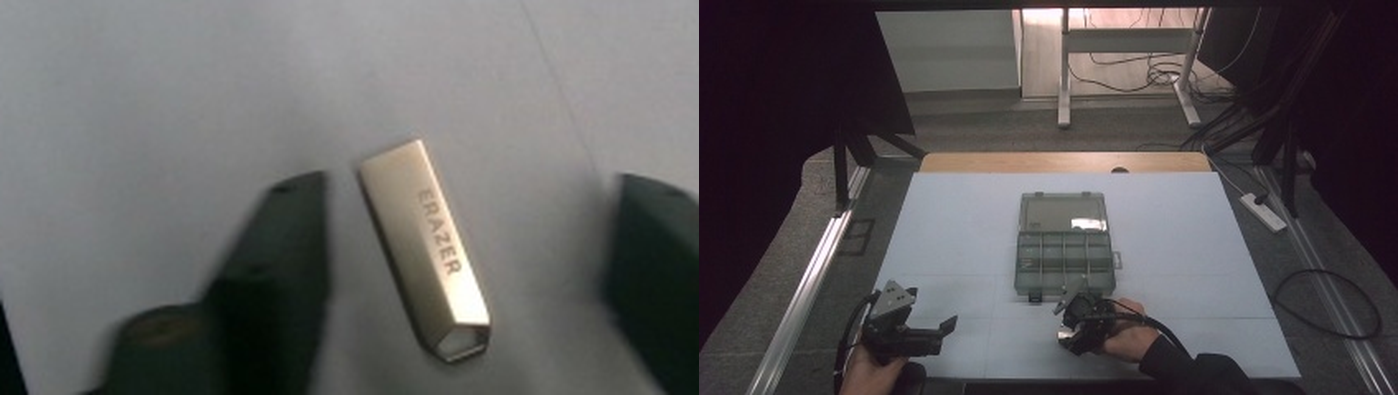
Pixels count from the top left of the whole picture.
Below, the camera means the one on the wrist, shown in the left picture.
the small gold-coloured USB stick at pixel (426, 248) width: 1.3 cm
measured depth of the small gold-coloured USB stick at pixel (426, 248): 10.5 cm
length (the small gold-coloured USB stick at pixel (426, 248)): 3.9 cm
